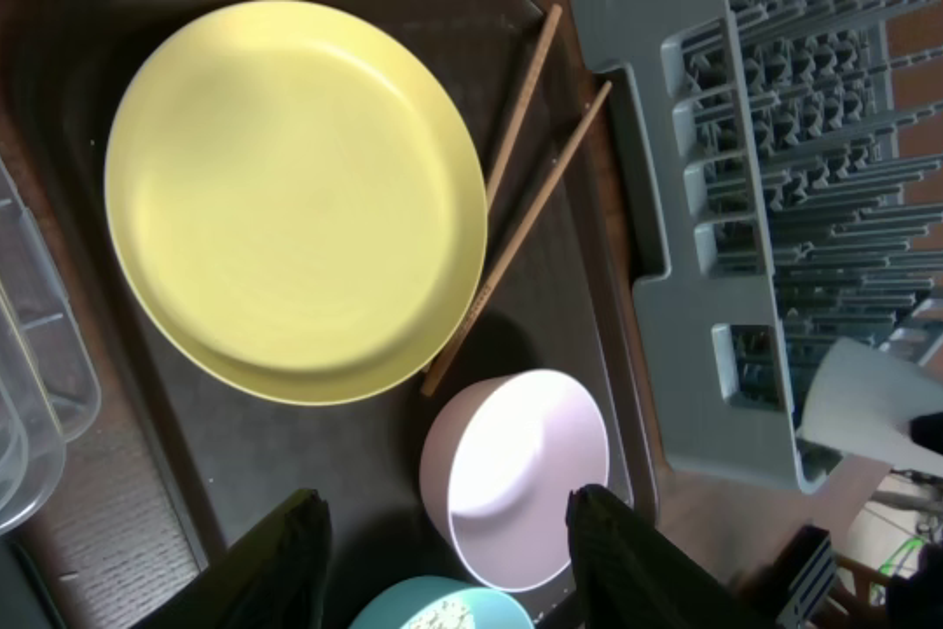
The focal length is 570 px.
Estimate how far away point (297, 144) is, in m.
0.276
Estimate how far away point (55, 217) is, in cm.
22.1
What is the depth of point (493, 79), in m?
0.349
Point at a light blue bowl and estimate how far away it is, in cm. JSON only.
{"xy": [416, 593], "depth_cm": 28.6}
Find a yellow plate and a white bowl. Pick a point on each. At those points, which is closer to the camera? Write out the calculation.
Yellow plate: pixel (295, 186), depth: about 27.7 cm
White bowl: pixel (517, 442), depth: about 35.7 cm
Compare the depths: 27.7 < 35.7
Closer: yellow plate
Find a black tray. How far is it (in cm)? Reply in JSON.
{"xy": [250, 448], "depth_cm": 26.7}
